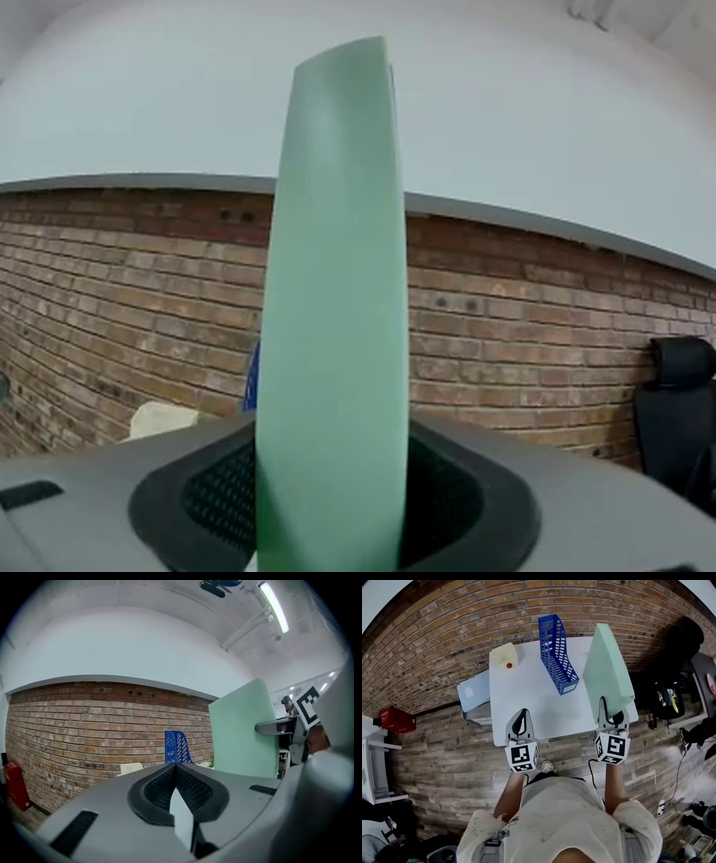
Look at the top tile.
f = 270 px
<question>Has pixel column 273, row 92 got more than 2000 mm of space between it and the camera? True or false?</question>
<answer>False</answer>
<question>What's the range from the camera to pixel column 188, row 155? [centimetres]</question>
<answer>60.6 cm</answer>
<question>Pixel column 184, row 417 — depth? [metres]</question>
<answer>0.479 m</answer>
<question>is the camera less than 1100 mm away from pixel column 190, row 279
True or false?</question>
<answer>True</answer>
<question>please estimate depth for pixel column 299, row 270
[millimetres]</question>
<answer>94 mm</answer>
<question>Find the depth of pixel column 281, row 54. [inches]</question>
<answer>26.3 in</answer>
